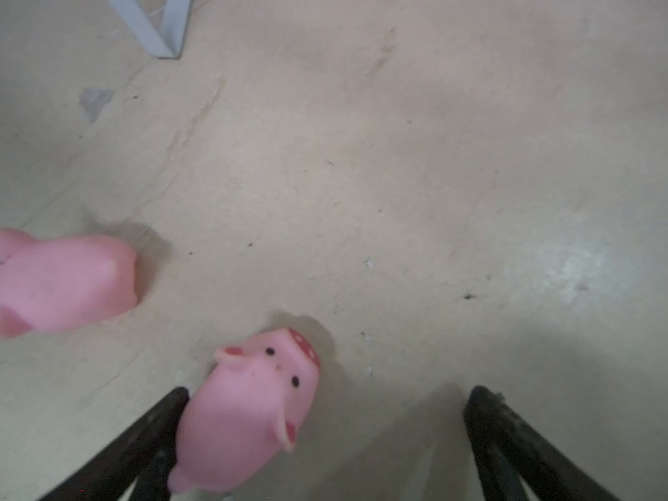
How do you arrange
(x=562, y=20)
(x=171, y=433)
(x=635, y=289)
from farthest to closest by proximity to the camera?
(x=562, y=20), (x=635, y=289), (x=171, y=433)

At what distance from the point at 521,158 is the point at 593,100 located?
39mm

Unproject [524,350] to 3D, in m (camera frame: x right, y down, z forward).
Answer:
(0.068, 0.033, 0.102)

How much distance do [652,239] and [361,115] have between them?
0.391 ft

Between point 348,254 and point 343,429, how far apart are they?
0.193 ft

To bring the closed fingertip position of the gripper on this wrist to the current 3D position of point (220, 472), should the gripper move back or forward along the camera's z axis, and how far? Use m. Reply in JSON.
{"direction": "back", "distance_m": 0.018}

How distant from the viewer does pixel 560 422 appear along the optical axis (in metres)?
0.10

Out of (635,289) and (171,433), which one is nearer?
(171,433)

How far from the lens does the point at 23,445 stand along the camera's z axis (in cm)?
10.5

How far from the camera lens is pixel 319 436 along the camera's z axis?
0.330 ft

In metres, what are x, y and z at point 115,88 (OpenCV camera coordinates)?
(-0.103, -0.072, 0.131)

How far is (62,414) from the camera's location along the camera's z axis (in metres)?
0.11

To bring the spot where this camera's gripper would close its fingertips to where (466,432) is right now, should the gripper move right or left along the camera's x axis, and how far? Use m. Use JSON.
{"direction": "right", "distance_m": 0.048}

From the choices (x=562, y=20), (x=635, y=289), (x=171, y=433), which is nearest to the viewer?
(x=171, y=433)

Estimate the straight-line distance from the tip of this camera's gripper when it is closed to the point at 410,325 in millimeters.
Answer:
40

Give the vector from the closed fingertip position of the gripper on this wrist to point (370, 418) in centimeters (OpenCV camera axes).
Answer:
(1.5, 0.6, 0.6)

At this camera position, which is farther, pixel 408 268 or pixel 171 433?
pixel 408 268

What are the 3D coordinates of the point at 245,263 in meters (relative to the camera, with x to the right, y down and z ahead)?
(-0.035, 0.005, 0.113)

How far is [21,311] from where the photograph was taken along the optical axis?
3.51 inches

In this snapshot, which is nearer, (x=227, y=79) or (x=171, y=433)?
(x=171, y=433)

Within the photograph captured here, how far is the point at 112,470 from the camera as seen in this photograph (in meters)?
0.06

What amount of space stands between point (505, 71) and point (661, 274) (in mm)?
94

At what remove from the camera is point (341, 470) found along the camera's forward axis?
0.10 metres

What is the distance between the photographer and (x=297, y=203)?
0.12 m

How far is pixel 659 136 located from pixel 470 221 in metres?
0.08

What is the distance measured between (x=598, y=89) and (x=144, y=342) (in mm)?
208

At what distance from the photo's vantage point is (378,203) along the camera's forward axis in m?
0.11
